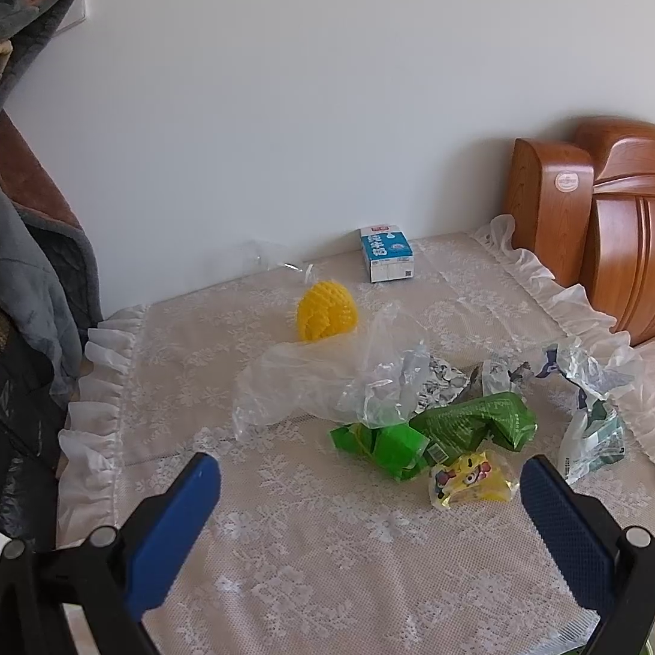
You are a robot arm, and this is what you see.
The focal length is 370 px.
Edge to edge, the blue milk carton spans 6.9 cm.
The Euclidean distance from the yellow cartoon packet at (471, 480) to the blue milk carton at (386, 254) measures 33.5 cm.
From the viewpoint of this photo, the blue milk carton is 50.6 cm away.
